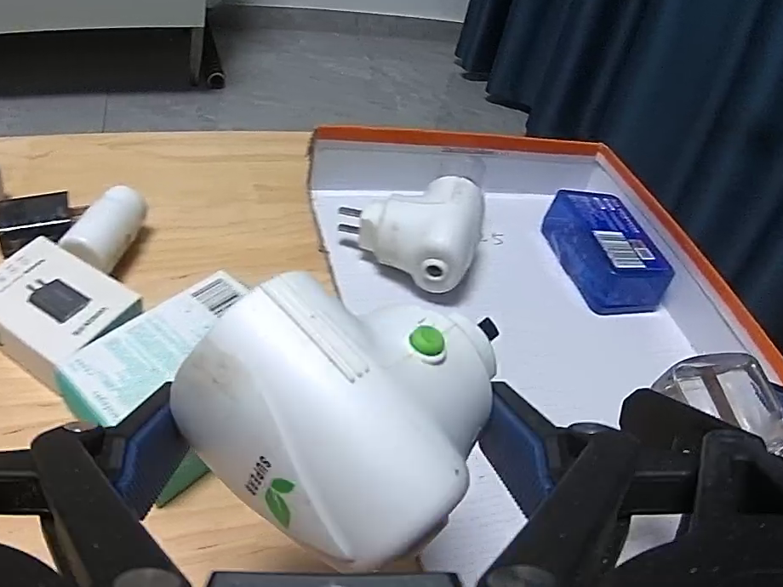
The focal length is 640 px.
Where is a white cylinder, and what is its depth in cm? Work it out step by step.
Position in the image: (106, 224)
Edge pixels: (85, 209), (132, 244)
Size in pixels = √((132 - 85)² + (244 - 209)²) = 59 px
Physical size ≈ 3.1 cm
Distance = focal length · physical size / size in pixels = 640 · 3.1 / 59 = 33.6 cm
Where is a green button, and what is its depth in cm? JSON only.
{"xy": [426, 341], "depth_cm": 12.5}
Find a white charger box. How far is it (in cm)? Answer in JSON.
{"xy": [51, 304], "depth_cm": 27.2}
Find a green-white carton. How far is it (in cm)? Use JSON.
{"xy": [145, 360], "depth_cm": 25.3}
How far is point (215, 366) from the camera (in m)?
0.115
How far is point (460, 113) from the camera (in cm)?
143.7
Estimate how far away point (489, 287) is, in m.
0.370
